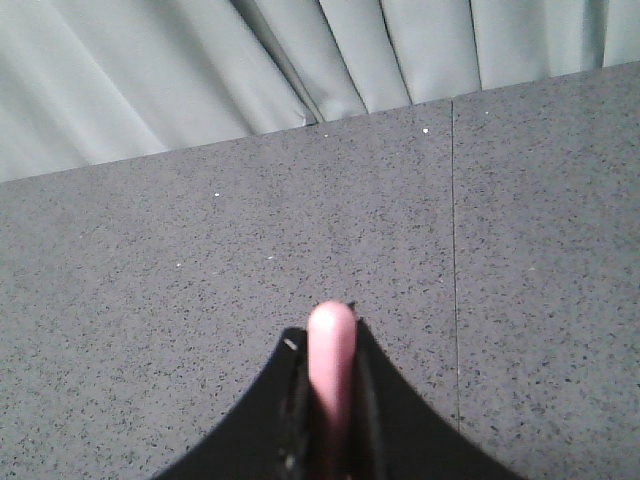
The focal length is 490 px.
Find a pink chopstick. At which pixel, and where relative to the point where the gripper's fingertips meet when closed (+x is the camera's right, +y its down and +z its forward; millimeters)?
[332,355], offset (0, -8, -24)

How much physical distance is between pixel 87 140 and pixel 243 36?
291 mm

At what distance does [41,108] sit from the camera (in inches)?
24.61

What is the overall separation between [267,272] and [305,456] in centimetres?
35.3

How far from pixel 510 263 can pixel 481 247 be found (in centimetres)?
2.5

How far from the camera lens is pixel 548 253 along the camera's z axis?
340 millimetres

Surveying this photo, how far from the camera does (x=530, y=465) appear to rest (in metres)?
0.254

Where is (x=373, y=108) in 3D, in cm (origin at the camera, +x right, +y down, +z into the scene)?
(6.1, -13.0, 53.3)

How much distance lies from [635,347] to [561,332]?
0.123 feet

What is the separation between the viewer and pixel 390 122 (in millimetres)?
512

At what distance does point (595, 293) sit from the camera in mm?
308

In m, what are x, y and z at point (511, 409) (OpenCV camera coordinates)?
(0.108, 0.101, 0.276)

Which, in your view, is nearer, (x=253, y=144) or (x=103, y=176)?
(x=253, y=144)

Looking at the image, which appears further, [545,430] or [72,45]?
[72,45]

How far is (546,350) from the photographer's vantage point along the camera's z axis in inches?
11.54

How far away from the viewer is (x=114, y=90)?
579 mm

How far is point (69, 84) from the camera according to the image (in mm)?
591

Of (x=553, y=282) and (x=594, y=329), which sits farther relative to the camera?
(x=553, y=282)
